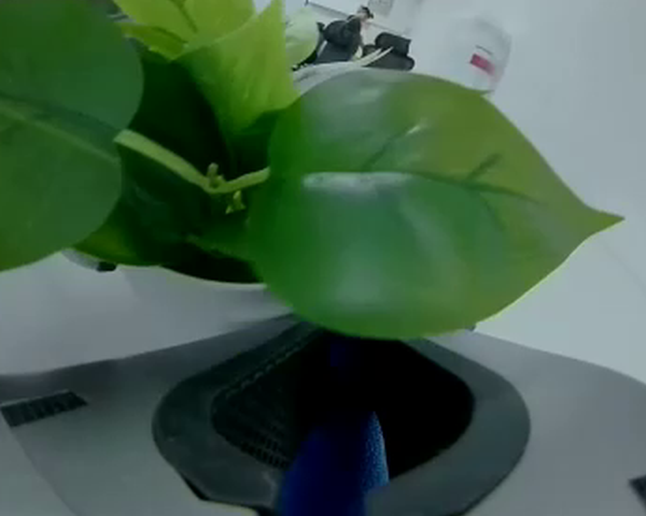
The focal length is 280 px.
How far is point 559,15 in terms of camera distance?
598 mm

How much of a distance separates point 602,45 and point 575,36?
0.539ft

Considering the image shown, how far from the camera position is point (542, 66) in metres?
0.731

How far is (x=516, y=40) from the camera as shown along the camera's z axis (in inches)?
35.38

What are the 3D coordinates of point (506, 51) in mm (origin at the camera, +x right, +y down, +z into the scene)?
(910, -968, 958)

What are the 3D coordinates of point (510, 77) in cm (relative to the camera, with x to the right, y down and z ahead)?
(87.6, -79.1, 95.1)

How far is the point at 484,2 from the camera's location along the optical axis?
48.04 inches

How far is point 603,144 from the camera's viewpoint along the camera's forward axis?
49.8 centimetres

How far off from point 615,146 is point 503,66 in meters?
0.886

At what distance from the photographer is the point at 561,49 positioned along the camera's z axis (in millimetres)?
620

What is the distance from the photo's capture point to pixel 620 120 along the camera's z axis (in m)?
0.433

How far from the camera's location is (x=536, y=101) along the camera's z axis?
778mm

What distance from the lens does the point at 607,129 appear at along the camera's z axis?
1.572 ft

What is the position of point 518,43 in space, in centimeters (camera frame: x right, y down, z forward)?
(92.9, -96.1, 88.4)
